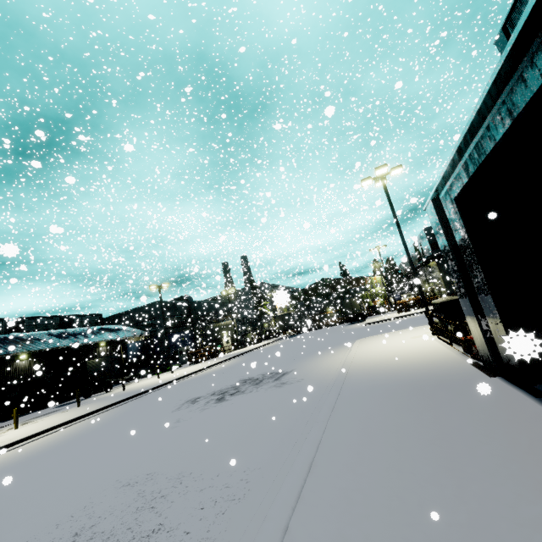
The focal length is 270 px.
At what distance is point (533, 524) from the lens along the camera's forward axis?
264cm

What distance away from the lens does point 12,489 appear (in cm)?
764

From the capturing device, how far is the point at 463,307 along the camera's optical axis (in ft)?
25.7

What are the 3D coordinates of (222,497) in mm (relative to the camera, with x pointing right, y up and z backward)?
(-862, -4010, -4797)

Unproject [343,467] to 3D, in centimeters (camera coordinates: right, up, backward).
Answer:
(117, -317, -436)

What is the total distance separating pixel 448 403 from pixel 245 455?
4639mm

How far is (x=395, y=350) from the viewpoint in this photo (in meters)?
12.9

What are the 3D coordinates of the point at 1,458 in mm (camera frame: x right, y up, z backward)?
(-11337, -7884, -11391)

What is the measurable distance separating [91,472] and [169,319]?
121 feet

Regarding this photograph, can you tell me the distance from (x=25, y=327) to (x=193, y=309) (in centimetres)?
2157

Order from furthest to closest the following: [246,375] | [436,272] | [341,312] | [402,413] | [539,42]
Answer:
[341,312] → [436,272] → [246,375] → [402,413] → [539,42]

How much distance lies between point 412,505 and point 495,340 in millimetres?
5459

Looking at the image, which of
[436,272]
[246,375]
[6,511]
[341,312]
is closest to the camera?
[6,511]

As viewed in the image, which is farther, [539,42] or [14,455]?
[14,455]

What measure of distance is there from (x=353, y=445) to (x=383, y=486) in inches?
50.8

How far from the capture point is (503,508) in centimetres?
290

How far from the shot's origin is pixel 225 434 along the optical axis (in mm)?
7945

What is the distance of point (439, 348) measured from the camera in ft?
36.6

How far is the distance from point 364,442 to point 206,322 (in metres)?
48.6

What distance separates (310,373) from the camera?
13508 millimetres

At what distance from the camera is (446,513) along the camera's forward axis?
3006 millimetres

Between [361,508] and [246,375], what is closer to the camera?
[361,508]

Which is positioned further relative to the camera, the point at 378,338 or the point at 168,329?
the point at 168,329
